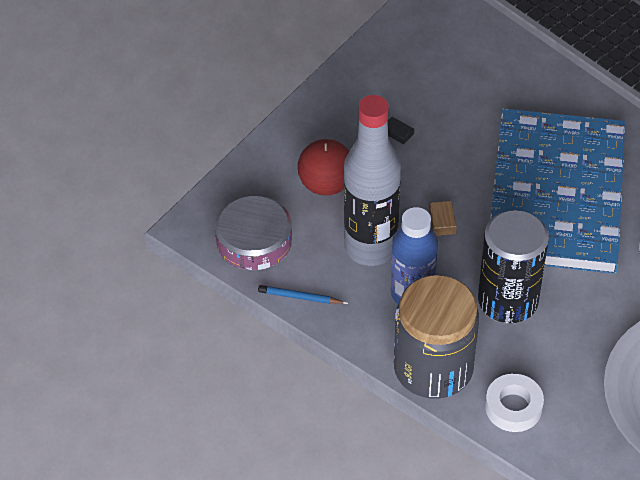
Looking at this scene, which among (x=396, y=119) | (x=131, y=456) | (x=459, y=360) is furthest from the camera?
(x=131, y=456)

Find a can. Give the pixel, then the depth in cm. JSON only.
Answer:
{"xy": [512, 266], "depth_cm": 170.6}

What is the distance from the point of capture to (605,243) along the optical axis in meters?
1.832

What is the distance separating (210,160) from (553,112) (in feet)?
3.257

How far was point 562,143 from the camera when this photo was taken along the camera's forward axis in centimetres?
192.1

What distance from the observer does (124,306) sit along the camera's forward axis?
2668mm

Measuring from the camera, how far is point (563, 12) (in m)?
2.054

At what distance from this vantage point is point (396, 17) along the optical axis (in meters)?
2.077

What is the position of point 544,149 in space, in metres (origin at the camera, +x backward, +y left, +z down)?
(-1.916, -0.259, -0.105)

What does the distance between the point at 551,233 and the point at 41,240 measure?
1.160m

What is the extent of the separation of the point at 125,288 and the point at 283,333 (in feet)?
3.006

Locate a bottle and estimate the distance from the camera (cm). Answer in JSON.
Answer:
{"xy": [412, 251], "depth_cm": 173.0}

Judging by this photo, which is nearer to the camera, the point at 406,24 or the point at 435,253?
the point at 435,253

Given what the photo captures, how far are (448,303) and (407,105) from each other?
15.34 inches

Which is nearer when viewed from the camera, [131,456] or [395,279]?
[395,279]

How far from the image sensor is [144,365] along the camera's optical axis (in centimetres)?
259.9

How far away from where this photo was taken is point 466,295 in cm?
167.5

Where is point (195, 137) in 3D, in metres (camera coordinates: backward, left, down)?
(-2.885, 0.217, -0.178)

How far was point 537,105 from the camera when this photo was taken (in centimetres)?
198.4
